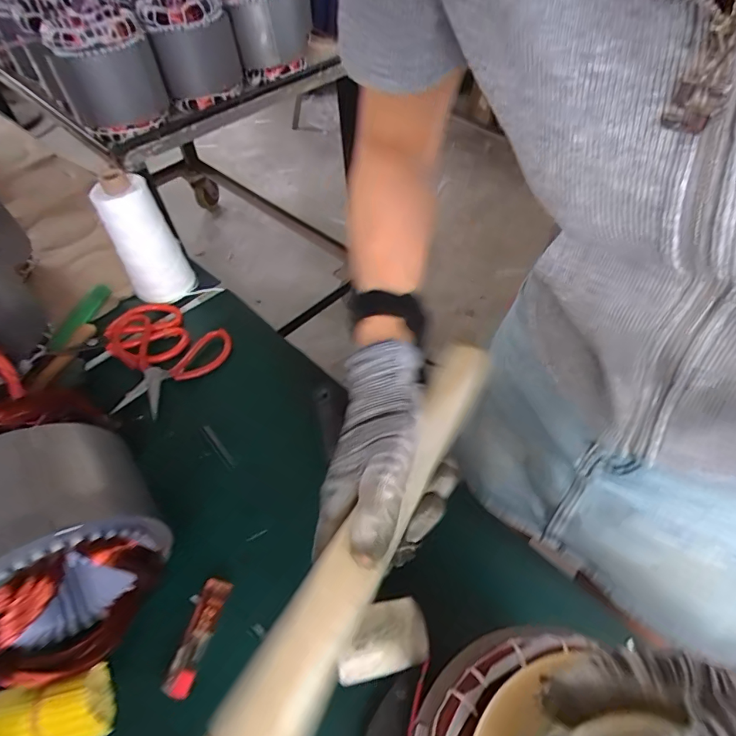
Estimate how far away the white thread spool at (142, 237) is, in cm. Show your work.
Edges: (110, 178), (174, 303)
Real span ≈ 17.8 cm
Span in pixels = √((174 - 110)² + (303 - 178)²) = 140 px
Focal length ≈ 470 px
Depth = focal length · real span / span in pixels = 470 · 17.8 / 140 = 59.8 cm
